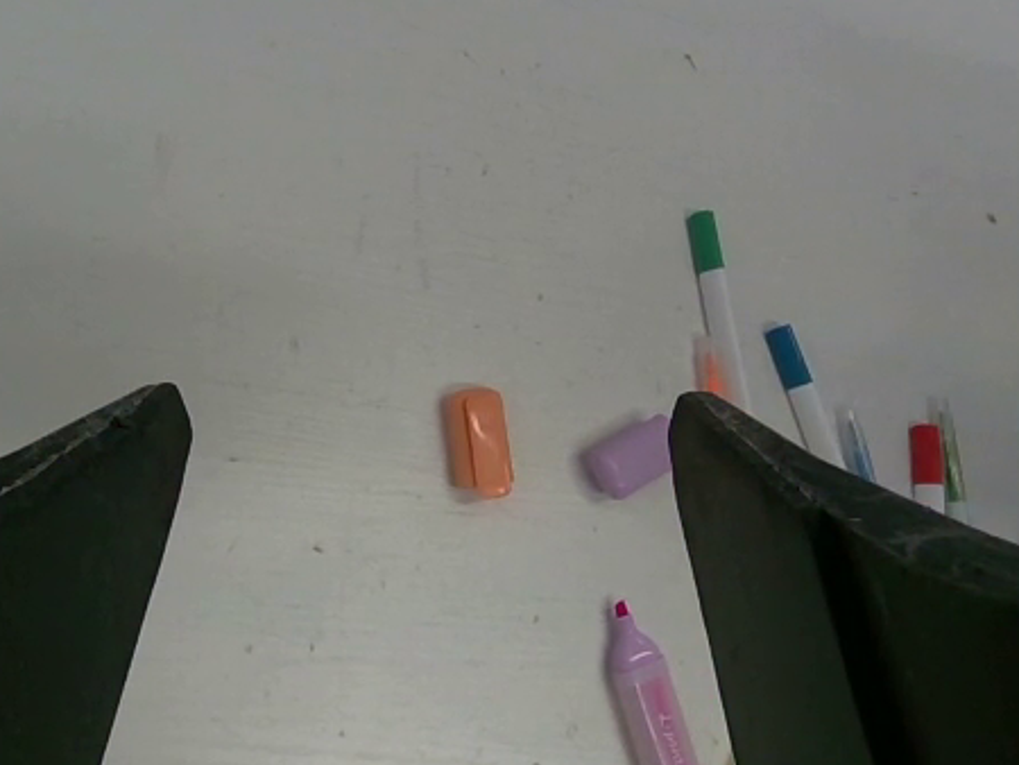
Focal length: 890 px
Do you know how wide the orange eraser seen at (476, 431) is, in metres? ~0.023 metres
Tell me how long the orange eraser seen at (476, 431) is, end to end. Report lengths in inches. ~1.8 inches
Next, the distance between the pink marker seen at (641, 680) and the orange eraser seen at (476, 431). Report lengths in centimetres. ~12.1 centimetres
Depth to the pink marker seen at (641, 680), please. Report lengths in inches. ~14.1 inches
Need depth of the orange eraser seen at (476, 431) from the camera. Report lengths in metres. ~0.361 metres
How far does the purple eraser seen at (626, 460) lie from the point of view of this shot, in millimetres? ~376 millimetres
